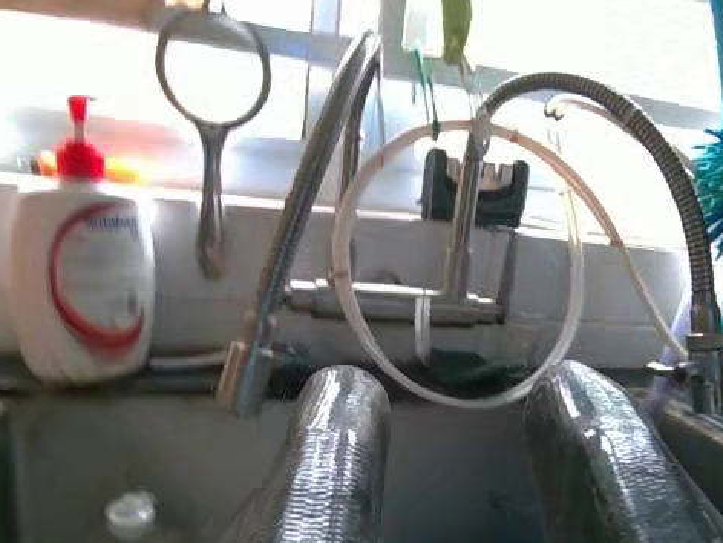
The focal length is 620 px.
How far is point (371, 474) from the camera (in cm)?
7.5
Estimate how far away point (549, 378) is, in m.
0.097
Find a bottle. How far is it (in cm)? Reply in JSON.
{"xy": [80, 246], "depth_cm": 39.3}
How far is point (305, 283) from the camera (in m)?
0.458
